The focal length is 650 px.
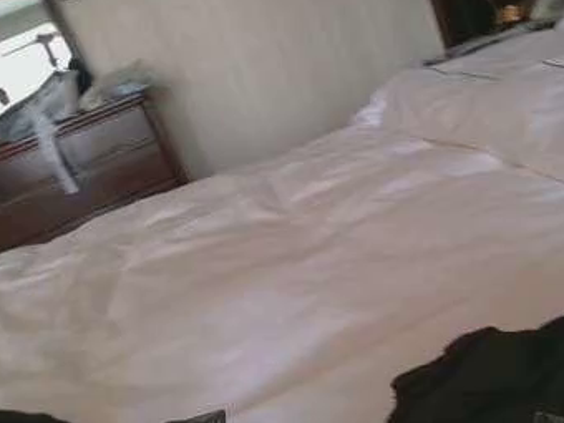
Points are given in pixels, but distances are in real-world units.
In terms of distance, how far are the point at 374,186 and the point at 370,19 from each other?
2907 millimetres

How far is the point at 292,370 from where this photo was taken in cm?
51.4

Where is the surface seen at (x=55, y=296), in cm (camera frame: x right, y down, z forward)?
(-35.0, 13.3, 104.1)

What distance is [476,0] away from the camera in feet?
11.368

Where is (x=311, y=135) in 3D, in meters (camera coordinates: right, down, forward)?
(0.164, -0.412, 3.616)

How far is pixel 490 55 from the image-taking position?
1405 mm

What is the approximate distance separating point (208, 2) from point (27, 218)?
1.392 meters

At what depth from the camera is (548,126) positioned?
2.412 ft

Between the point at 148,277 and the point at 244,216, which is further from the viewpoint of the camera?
the point at 244,216

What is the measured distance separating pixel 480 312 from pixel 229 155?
124.78 inches

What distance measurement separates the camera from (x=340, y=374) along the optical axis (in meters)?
0.463

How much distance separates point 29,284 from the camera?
4.067 feet

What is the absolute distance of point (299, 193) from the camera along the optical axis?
1109mm

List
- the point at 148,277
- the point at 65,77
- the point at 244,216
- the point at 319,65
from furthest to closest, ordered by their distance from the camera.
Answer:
1. the point at 319,65
2. the point at 65,77
3. the point at 244,216
4. the point at 148,277

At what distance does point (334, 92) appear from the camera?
3608 mm

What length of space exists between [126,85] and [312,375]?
2700mm

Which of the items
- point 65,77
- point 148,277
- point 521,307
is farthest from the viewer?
point 65,77

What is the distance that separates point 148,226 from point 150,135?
1.766 meters

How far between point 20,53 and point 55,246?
6.867 ft

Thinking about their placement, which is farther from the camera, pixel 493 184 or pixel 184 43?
pixel 184 43

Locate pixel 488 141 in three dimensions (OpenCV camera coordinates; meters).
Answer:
(0.275, -0.093, 0.856)

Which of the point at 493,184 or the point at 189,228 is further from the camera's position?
the point at 189,228

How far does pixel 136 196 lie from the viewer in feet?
10.097
